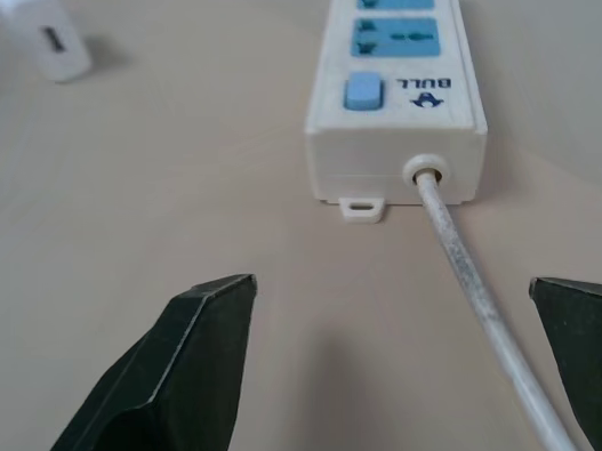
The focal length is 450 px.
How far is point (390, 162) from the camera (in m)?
0.14
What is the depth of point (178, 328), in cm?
6.8
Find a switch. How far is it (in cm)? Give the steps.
Pixel: (363, 87)
Edges: (345, 91), (382, 91)
Size in pixels = 382 - 345 = 37 px
Actual size ≈ 1.2 cm
Depth = focal length * actual size / size in pixels = 450 * 1.2 / 37 = 14.6 cm
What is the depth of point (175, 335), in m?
0.07
